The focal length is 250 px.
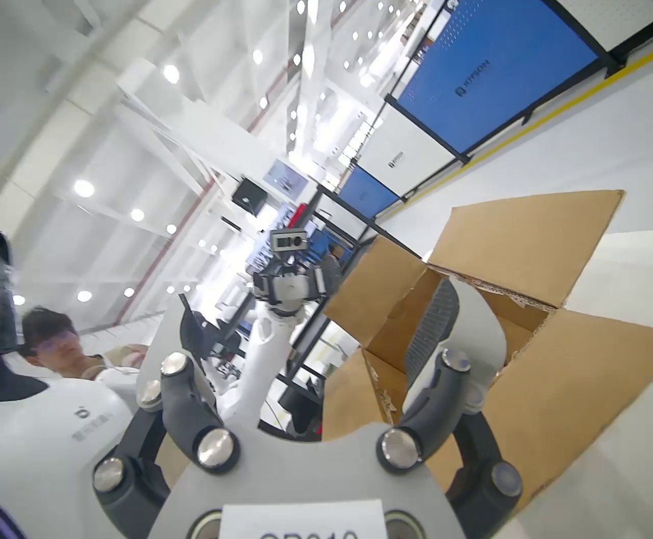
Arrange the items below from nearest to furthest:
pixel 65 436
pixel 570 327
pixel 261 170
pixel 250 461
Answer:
pixel 250 461 < pixel 570 327 < pixel 65 436 < pixel 261 170

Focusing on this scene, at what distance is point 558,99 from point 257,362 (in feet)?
9.292

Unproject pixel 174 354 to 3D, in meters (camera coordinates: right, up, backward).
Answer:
(-0.051, -0.031, -0.086)

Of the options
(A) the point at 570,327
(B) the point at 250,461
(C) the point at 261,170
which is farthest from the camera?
(C) the point at 261,170

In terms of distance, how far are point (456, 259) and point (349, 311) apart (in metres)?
0.246

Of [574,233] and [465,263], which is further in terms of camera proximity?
[465,263]

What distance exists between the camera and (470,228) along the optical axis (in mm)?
401

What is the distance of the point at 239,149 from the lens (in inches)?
148.55

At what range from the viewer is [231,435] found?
0.060 metres

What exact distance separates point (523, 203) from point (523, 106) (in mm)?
2526

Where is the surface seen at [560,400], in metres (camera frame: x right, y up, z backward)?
(0.209, -0.116, -0.198)

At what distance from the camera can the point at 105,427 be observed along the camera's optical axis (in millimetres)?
346

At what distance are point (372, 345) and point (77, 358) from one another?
42.04 inches

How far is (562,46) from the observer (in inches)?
55.81

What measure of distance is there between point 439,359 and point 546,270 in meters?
0.248

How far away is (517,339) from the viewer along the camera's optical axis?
1.292ft

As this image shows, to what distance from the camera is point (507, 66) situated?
1.734 metres

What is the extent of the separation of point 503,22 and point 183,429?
2600mm

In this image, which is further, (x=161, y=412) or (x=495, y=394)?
(x=495, y=394)

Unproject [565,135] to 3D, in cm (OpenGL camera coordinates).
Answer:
(164.1, 88.2, -150.0)

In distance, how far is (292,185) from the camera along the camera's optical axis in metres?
3.798

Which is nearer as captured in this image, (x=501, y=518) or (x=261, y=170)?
(x=501, y=518)

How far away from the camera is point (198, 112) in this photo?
12.274 feet
